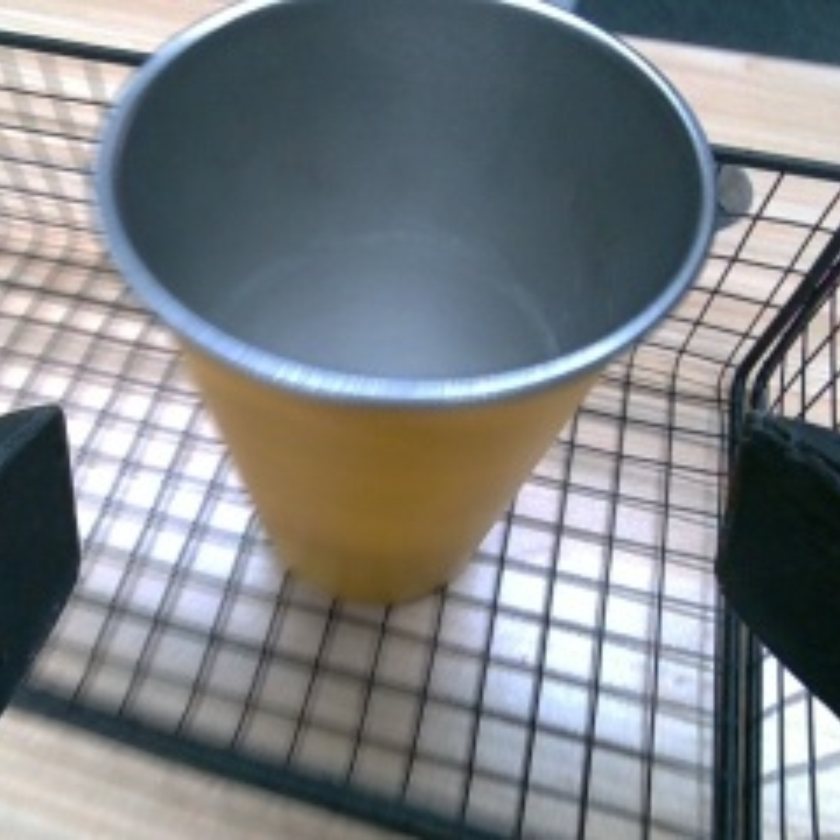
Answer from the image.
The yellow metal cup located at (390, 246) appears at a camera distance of 6.0 inches.
